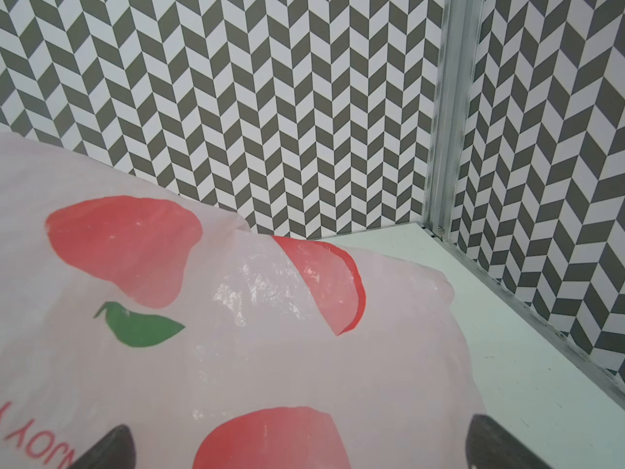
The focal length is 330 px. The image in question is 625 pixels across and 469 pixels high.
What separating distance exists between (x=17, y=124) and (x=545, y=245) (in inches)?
23.22

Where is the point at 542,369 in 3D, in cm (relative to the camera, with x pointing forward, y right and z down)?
(27.8, 18.5, 10.4)

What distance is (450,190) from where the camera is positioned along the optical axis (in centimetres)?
46.8

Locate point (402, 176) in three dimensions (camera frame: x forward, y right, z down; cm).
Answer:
(49.3, 12.8, -7.6)

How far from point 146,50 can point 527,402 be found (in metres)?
0.475

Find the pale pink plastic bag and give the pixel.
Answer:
[43,355]

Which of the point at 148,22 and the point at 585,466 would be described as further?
the point at 148,22

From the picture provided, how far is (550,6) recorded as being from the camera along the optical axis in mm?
311

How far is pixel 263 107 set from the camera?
412 millimetres

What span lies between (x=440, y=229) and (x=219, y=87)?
1.153 feet

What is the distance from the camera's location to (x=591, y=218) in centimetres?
30.6

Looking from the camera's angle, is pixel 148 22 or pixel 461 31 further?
pixel 461 31

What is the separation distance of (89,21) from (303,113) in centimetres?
25.3

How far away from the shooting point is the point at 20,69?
0.333m

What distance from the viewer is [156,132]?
15.43 inches

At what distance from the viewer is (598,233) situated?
0.302 metres

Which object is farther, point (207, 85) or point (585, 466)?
point (207, 85)

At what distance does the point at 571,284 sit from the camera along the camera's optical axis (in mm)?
333
